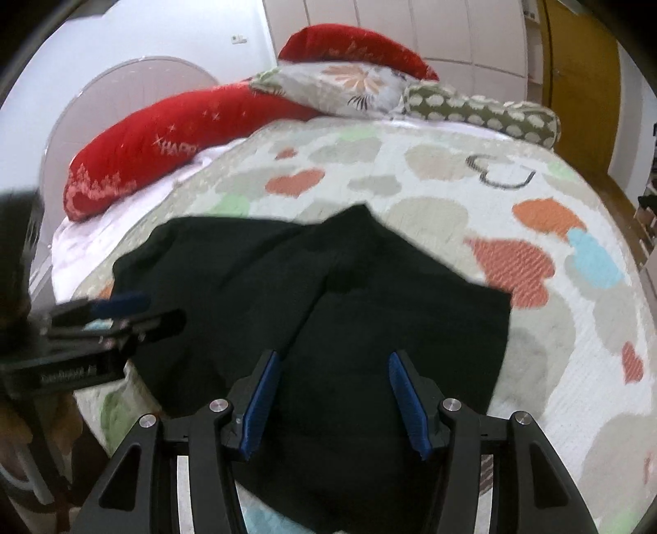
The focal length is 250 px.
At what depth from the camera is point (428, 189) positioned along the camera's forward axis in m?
0.277

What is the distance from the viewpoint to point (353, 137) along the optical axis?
1.355 ft

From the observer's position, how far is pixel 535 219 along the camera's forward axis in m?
0.212

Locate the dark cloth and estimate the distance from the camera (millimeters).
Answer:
(328, 296), 168 millimeters

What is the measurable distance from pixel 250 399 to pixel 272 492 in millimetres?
74

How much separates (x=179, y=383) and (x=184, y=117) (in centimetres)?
71.2

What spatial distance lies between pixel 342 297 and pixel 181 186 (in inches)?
17.41

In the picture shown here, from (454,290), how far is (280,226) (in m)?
0.164

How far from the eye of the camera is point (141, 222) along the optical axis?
356 millimetres

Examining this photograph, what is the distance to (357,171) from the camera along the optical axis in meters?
0.333

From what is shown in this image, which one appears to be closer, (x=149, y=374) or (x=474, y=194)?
(x=149, y=374)

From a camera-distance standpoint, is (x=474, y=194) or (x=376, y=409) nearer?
(x=376, y=409)

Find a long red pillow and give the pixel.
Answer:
[164,139]

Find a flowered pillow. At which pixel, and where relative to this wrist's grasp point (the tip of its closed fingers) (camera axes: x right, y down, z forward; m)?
(340,88), offset (0.026, -0.556, 0.365)

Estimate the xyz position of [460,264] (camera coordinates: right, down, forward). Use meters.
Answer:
(0.111, -0.023, 0.194)

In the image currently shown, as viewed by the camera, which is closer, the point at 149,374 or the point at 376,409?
the point at 376,409

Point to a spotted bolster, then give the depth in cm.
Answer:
(485,110), 39.6 cm

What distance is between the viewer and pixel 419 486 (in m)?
0.094

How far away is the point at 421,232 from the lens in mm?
227

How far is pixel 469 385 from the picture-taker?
0.403ft

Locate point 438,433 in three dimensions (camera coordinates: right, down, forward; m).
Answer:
(0.034, 0.045, 0.066)
